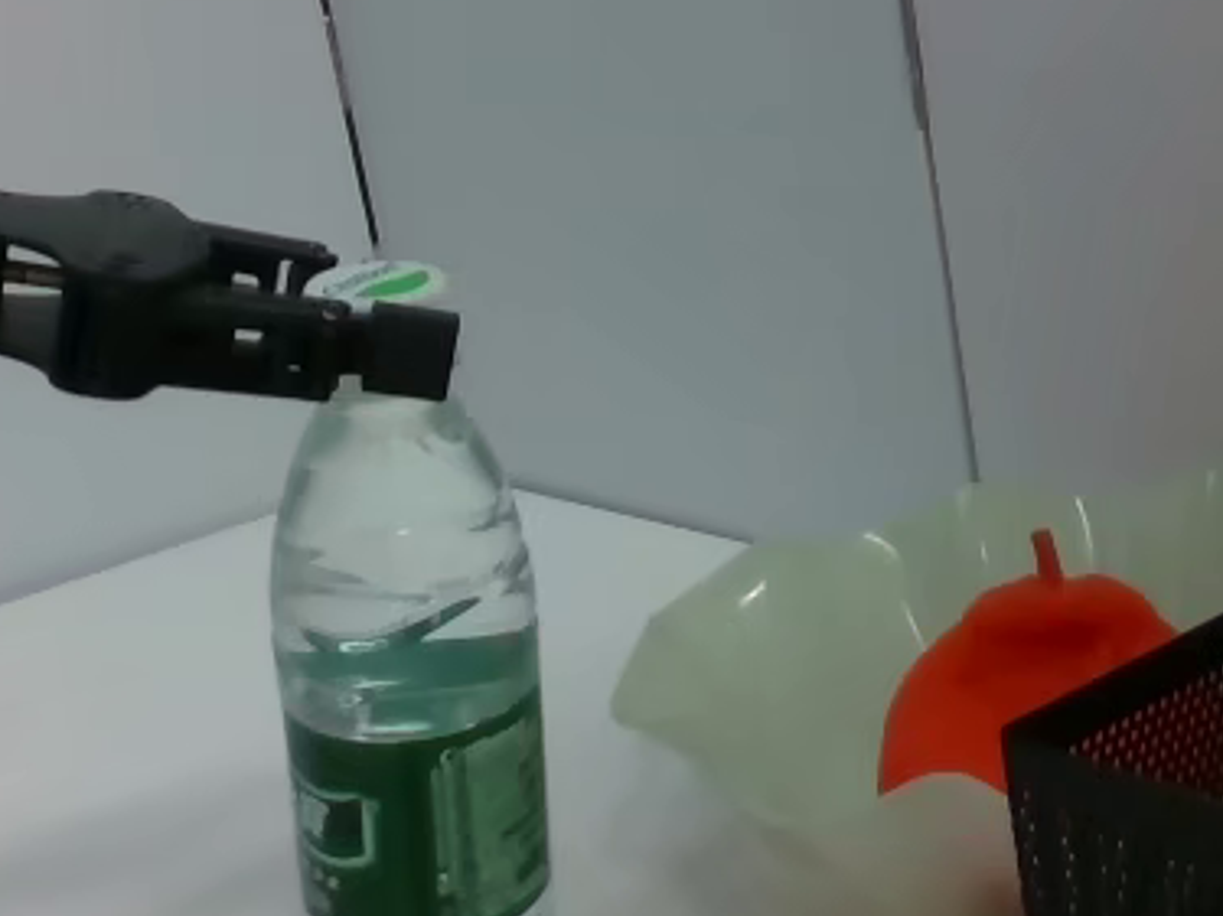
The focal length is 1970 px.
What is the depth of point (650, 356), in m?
0.80
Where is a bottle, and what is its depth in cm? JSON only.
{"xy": [409, 666], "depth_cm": 42.3}
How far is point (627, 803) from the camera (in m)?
0.57
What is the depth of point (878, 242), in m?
0.67
